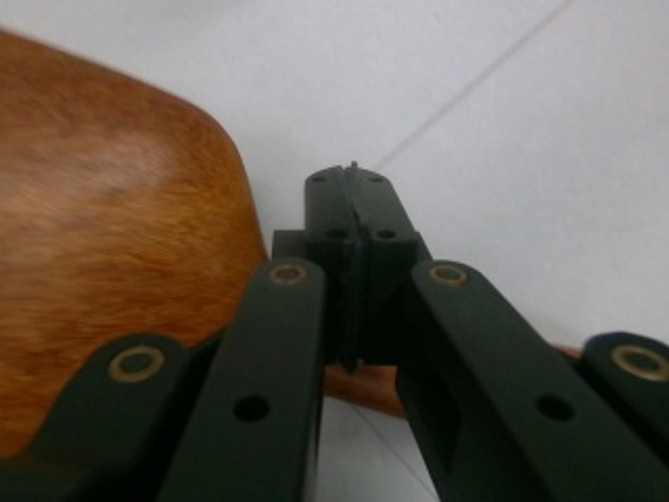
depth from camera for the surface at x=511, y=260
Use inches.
5.0

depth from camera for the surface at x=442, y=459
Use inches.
2.9

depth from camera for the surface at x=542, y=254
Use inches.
5.1

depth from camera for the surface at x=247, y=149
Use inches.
4.6

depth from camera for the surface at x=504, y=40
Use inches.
5.3

